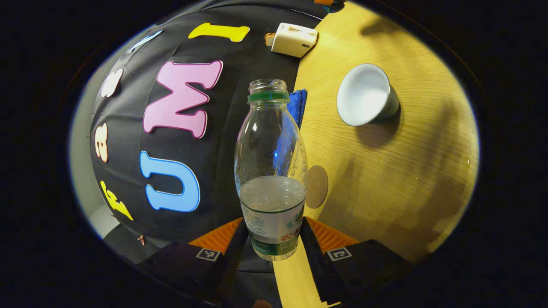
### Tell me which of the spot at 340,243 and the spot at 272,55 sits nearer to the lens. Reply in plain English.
Checking the spot at 340,243 against the spot at 272,55, the one with less depth is the spot at 340,243.

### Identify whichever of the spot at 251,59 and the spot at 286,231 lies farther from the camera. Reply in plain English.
Of the spot at 251,59 and the spot at 286,231, the one sitting further away is the spot at 251,59.

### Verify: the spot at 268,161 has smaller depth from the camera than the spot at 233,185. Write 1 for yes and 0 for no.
1

